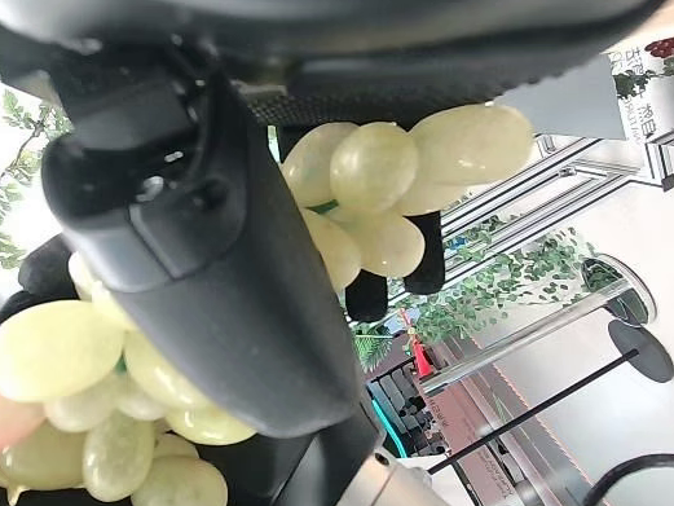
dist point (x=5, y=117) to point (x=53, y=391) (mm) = 1051
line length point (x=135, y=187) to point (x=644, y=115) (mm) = 630
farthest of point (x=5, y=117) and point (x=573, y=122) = point (x=5, y=117)
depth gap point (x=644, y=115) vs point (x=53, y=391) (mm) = 423
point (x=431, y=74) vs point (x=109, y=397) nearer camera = point (x=431, y=74)
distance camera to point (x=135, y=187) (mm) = 48
